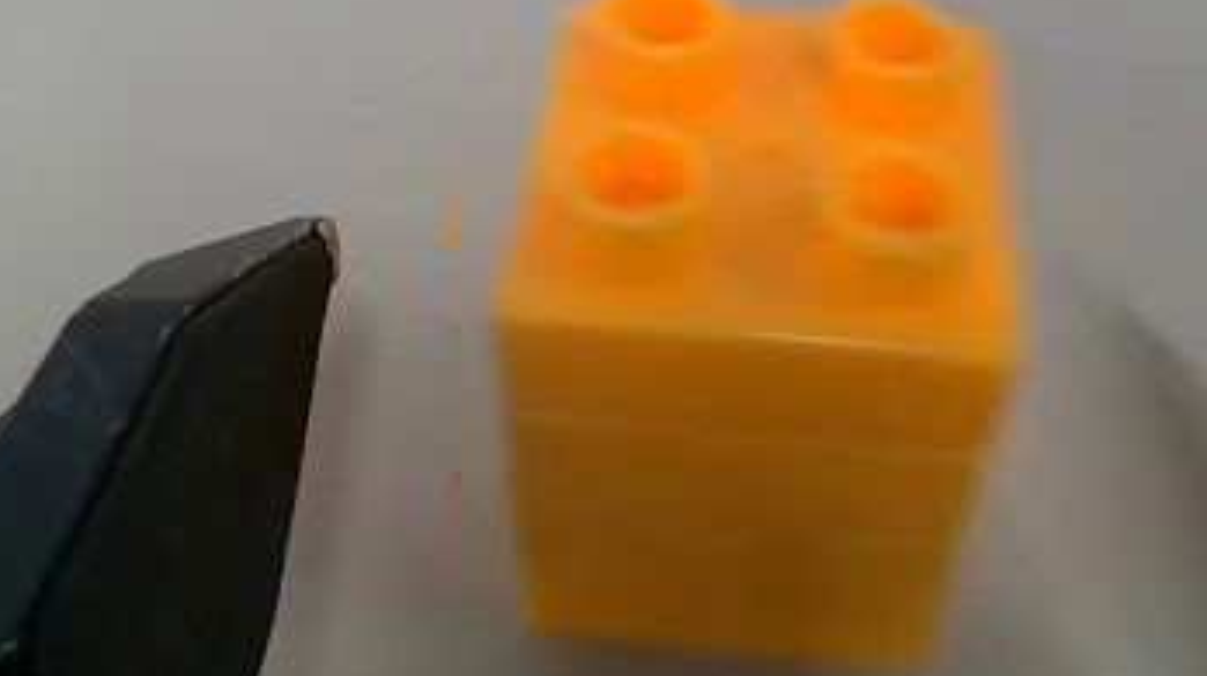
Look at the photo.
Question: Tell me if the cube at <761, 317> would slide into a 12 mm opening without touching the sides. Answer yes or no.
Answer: No

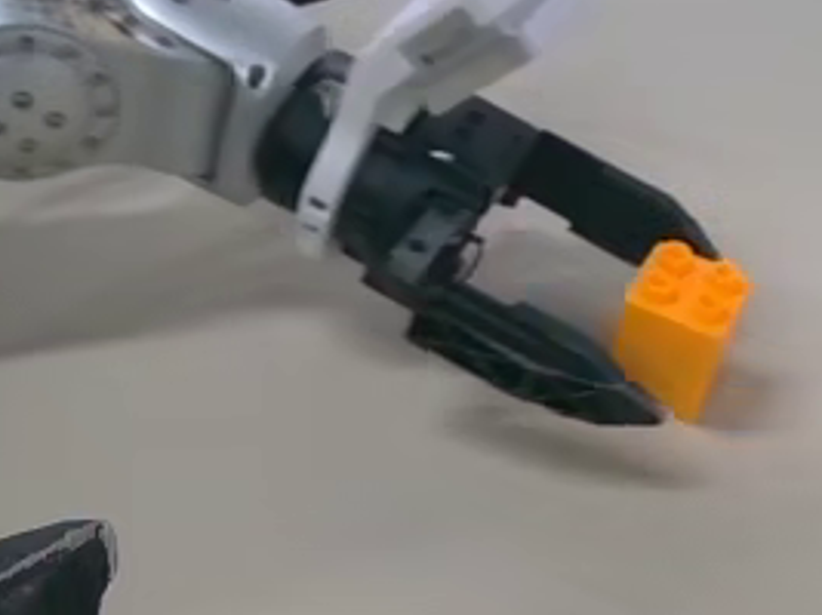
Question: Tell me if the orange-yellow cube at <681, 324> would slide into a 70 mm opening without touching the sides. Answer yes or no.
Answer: Yes

